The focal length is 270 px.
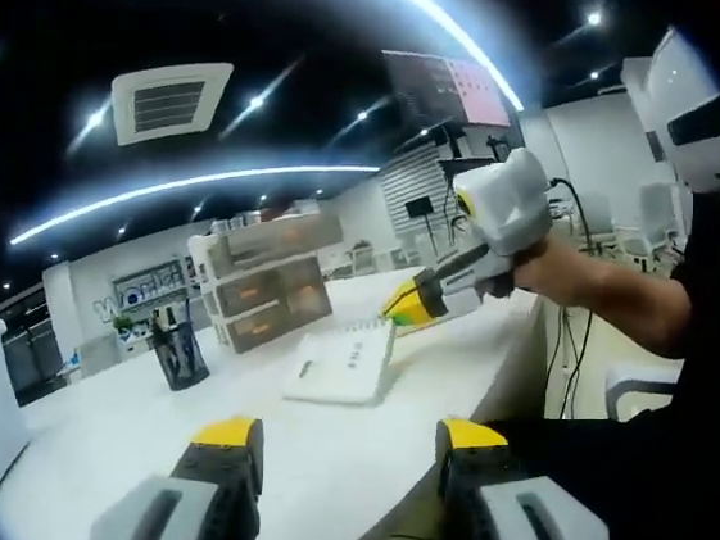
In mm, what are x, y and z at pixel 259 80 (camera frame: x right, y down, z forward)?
(-956, -1916, 2075)

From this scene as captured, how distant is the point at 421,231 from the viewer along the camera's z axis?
524.1cm

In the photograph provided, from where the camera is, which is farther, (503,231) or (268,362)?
(268,362)

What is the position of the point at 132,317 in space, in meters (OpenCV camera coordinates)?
(-4.151, 0.768, 3.617)

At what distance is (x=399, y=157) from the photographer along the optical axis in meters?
5.172

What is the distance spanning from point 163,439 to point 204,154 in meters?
3.720

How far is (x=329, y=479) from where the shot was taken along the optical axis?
0.409 feet

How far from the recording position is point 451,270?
0.243 meters

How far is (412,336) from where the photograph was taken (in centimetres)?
33.1

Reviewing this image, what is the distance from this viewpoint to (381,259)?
439.1 centimetres

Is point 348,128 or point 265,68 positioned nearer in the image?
point 265,68

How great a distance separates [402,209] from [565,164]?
334.4 centimetres

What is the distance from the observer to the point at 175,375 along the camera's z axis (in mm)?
332

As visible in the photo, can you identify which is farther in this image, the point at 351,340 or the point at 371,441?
the point at 351,340

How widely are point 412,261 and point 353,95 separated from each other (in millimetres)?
2942

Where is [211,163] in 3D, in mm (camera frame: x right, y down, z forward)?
(-2065, -1549, 3203)

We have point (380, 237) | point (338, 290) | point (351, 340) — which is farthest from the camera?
point (380, 237)

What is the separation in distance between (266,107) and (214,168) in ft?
4.565

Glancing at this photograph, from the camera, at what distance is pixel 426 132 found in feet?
14.639

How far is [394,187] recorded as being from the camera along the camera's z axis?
213.39 inches

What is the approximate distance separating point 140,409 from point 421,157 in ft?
17.843

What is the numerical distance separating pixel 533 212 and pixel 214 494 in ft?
0.794

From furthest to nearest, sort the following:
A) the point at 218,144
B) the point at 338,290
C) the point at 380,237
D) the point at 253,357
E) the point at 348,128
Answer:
the point at 380,237, the point at 348,128, the point at 218,144, the point at 338,290, the point at 253,357
